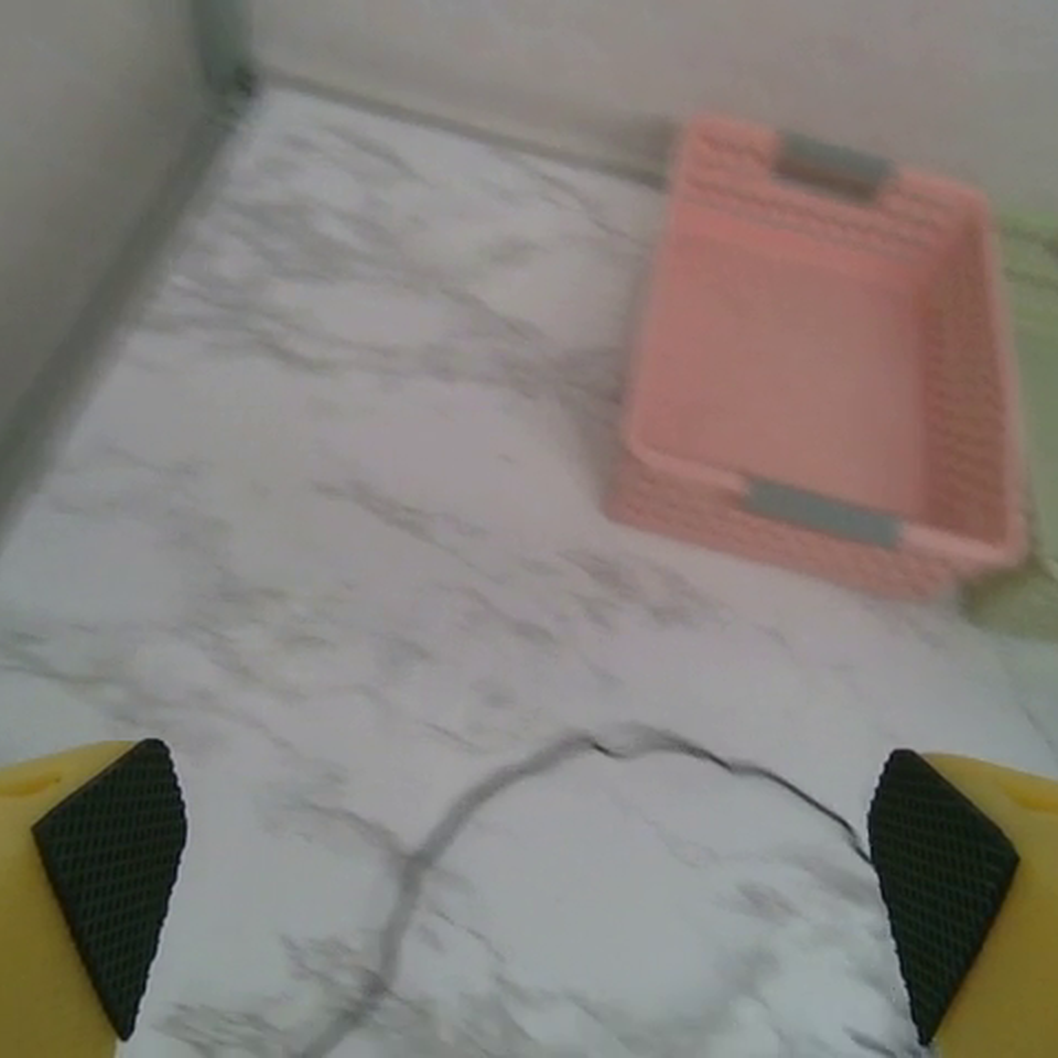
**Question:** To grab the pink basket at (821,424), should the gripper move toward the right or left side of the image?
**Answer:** Right.

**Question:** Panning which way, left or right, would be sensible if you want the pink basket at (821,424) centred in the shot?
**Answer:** Right.

